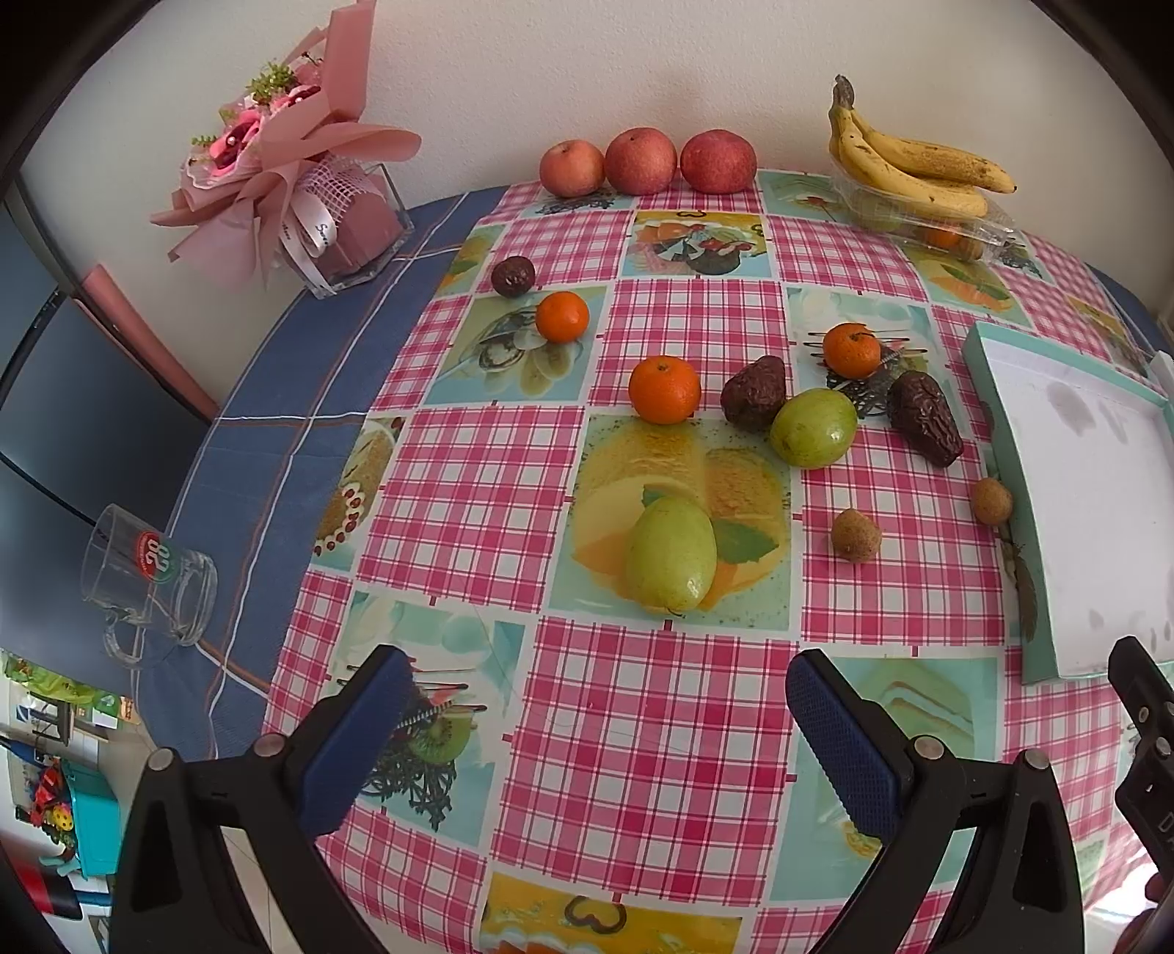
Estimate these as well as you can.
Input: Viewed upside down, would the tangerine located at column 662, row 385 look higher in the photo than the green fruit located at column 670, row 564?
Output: no
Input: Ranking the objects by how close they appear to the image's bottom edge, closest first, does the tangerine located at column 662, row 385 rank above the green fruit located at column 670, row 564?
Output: no
